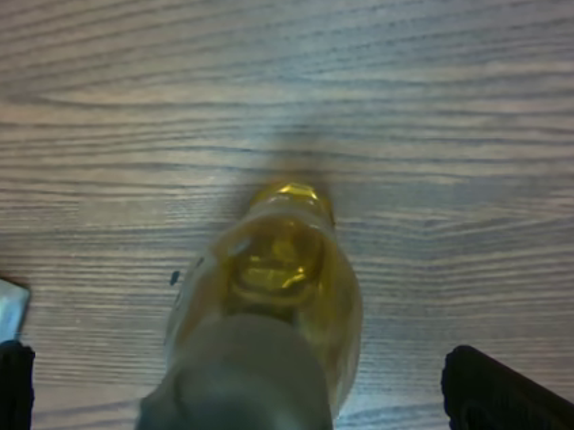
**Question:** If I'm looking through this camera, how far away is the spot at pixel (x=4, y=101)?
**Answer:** Approx. 0.219 m

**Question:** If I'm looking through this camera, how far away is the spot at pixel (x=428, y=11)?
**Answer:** Approx. 0.206 m

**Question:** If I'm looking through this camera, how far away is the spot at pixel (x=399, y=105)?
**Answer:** Approx. 0.212 m

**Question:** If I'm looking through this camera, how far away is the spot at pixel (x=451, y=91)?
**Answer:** Approx. 0.210 m

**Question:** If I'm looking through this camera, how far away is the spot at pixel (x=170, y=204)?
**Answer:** Approx. 0.224 m

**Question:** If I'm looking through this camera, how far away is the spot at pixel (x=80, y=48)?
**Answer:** Approx. 0.214 m

